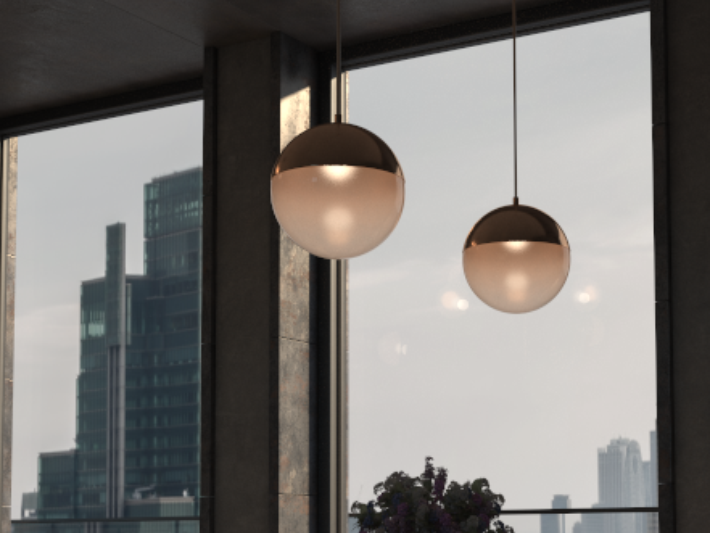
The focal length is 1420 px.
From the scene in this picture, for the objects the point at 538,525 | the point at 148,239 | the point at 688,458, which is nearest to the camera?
the point at 688,458

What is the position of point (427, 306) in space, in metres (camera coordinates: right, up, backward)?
(0.28, -0.16, -5.49)

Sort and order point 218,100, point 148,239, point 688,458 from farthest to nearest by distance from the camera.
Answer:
point 148,239 > point 218,100 > point 688,458

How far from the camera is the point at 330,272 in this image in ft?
18.8

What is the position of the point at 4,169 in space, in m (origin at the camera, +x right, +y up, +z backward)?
(-1.63, 0.44, -6.89)

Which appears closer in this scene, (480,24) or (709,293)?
(709,293)

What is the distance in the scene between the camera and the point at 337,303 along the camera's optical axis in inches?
225

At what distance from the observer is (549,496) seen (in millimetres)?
5072

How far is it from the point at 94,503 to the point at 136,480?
25 centimetres

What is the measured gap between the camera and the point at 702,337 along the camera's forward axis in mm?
4579

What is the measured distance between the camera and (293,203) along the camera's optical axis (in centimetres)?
248

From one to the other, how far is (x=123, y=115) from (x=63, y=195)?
0.47 metres

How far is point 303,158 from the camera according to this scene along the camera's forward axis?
97.6 inches

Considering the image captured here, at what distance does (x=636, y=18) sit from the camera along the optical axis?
17.1 feet

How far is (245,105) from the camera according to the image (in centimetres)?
580

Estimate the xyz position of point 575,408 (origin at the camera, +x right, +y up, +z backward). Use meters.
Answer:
(0.80, -0.51, -5.08)

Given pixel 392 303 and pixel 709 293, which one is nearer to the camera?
pixel 709 293

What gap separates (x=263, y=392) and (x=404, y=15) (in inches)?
60.3

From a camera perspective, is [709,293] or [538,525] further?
[538,525]

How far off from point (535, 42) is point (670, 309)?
130cm

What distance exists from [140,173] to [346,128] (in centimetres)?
401

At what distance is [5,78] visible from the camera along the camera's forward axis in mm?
6348

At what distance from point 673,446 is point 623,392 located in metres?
0.46
